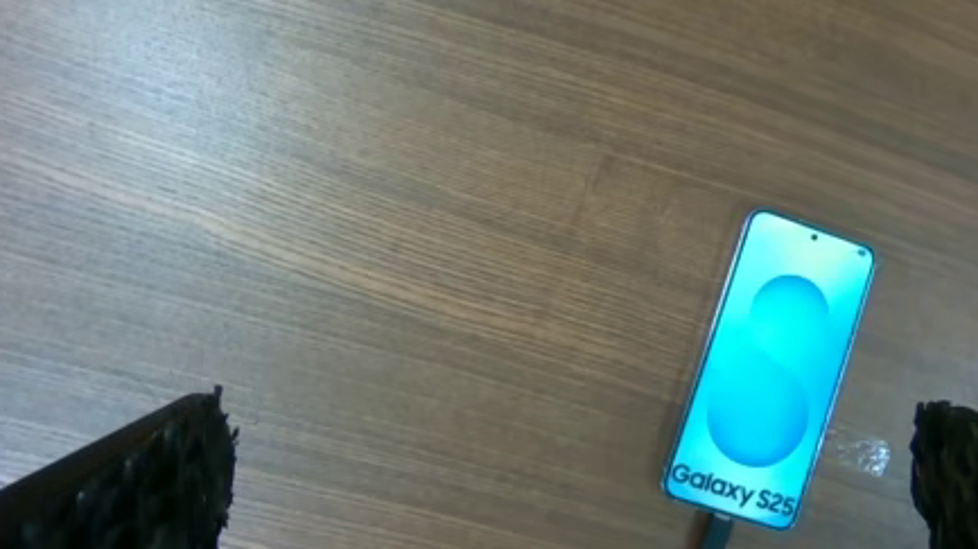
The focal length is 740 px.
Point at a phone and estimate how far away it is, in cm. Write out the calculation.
Pixel: (798, 281)
Edges: (725, 515), (817, 226)
Span in the image = √((817 − 725)² + (515 − 226)²) = 303 px
Actual span ≈ 14.7 cm
Depth = focal length × actual span / span in the image = 740 × 14.7 / 303 = 35.9 cm
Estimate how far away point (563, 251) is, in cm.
35.5
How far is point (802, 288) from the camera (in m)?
0.362
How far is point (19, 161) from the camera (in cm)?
32.3
